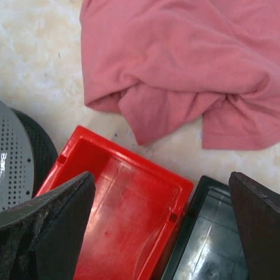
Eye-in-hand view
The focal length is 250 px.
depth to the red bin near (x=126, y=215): 29.3cm
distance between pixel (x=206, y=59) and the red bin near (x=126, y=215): 19.7cm
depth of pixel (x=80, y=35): 34.8cm
